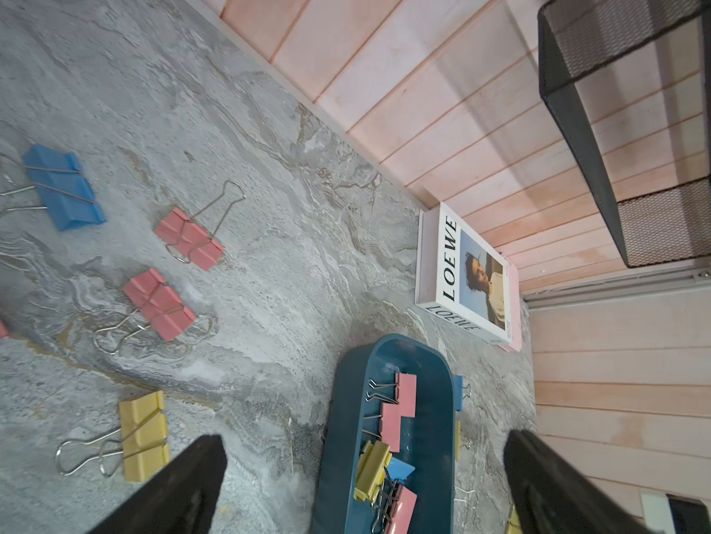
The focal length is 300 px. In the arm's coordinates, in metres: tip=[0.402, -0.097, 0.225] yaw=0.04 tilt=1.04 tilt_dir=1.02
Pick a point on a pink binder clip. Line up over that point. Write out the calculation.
Pink binder clip: pixel (192, 245)
Where the gripper would land: (185, 406)
Offset right in the image ≈ -0.020 m, after correcting for the viewing angle (in raw pixels, the point is right of the landing spot)
Offset up in the image ≈ 0.119 m
Image right, in the arm's axes = (cos(yaw), sin(yaw)) = (cos(0.04), sin(0.04)) = (0.999, 0.040)
Image up, in the arm's axes = (-sin(yaw), cos(yaw)) = (-0.040, 0.999)
Move = offset right × image right + offset up × image up = -0.020 × (0.999, 0.040) + 0.119 × (-0.040, 0.999) = (-0.025, 0.118) m
New position = tip + move = (0.402, -0.097) + (-0.025, 0.118) = (0.377, 0.021) m
Length of the move = √((-0.025)² + 0.118²) = 0.121 m
Lined up already (within 0.02 m)? 0.121 ≥ 0.02, so no
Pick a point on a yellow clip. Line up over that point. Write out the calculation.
Yellow clip: pixel (376, 457)
Where the gripper would land: (185, 406)
Offset right in the image ≈ 0.189 m
Offset up in the image ≈ -0.056 m
Image right, in the arm's axes = (cos(yaw), sin(yaw)) = (cos(0.04), sin(0.04)) = (0.999, 0.040)
Image up, in the arm's axes = (-sin(yaw), cos(yaw)) = (-0.040, 0.999)
Move = offset right × image right + offset up × image up = 0.189 × (0.999, 0.040) + (-0.056) × (-0.040, 0.999) = (0.191, -0.048) m
New position = tip + move = (0.402, -0.097) + (0.191, -0.048) = (0.593, -0.145) m
Length of the move = √(0.191² + (-0.048)²) = 0.197 m
Lined up already (within 0.02 m)? 0.197 ≥ 0.02, so no
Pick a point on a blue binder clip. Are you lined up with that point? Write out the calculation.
Blue binder clip: pixel (53, 169)
Where the gripper would land: (185, 406)
Offset right in the image ≈ -0.109 m
Offset up in the image ≈ 0.143 m
Image right, in the arm's axes = (cos(yaw), sin(yaw)) = (cos(0.04), sin(0.04)) = (0.999, 0.040)
Image up, in the arm's axes = (-sin(yaw), cos(yaw)) = (-0.040, 0.999)
Move = offset right × image right + offset up × image up = -0.109 × (0.999, 0.040) + 0.143 × (-0.040, 0.999) = (-0.115, 0.138) m
New position = tip + move = (0.402, -0.097) + (-0.115, 0.138) = (0.287, 0.041) m
Length of the move = √((-0.115)² + 0.138²) = 0.180 m
Lined up (within 0.02 m)? 0.180 ≥ 0.02, so no
